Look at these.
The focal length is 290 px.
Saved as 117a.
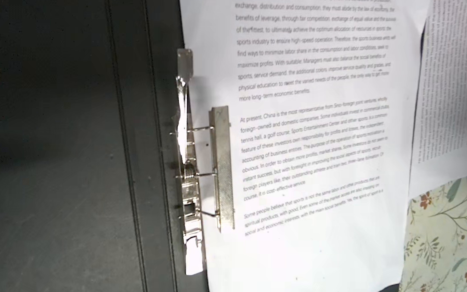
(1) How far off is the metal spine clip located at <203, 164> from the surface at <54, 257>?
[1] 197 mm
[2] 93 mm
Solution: 2
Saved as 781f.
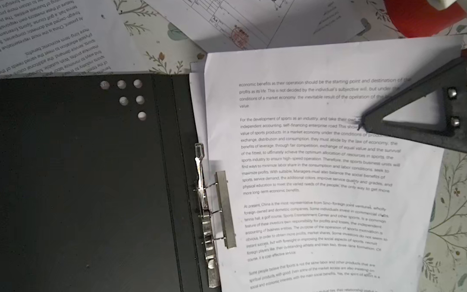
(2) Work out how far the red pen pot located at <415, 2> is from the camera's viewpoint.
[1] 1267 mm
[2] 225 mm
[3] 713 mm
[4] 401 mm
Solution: 4
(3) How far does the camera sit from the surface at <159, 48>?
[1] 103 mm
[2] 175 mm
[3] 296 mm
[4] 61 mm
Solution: 3
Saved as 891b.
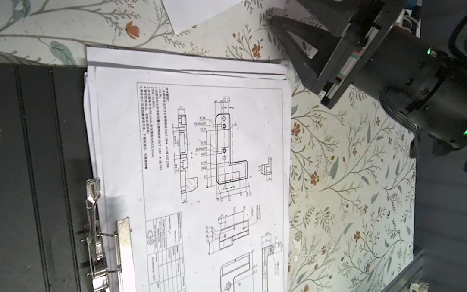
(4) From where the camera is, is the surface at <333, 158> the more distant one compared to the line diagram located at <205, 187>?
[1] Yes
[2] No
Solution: 1
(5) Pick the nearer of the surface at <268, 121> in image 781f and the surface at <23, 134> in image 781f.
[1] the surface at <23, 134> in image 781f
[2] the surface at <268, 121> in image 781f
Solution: 1
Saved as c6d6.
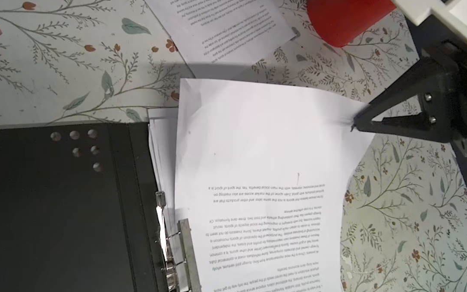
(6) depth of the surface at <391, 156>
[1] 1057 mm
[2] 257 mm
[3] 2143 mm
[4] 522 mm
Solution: 4
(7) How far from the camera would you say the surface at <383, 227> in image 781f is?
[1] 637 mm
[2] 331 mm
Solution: 2
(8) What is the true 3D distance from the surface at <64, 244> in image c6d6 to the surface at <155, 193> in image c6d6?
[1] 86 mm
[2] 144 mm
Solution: 1
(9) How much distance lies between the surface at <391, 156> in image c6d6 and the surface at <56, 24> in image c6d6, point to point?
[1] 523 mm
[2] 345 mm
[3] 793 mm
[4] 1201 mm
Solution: 1
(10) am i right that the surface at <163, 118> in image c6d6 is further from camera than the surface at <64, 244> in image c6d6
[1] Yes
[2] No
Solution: 1
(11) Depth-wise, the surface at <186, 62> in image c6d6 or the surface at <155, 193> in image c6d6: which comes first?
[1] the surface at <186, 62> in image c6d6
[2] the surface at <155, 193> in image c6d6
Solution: 2
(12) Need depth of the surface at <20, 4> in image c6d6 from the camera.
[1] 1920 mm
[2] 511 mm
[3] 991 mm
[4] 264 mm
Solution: 4
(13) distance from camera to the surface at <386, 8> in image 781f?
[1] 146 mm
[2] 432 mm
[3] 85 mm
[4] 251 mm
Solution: 2
